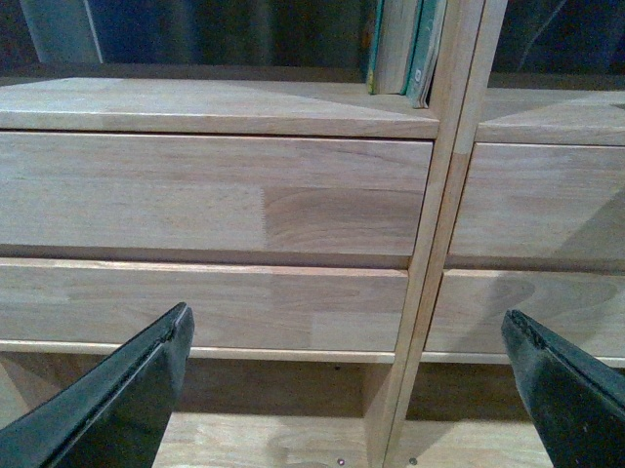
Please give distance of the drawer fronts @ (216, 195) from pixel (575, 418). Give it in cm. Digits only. 36.7
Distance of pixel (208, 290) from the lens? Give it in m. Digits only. 0.466
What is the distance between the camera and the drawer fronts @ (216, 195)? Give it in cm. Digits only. 40.2
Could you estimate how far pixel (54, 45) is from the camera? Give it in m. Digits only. 0.661
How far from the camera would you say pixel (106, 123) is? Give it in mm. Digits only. 367
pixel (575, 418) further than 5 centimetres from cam yes
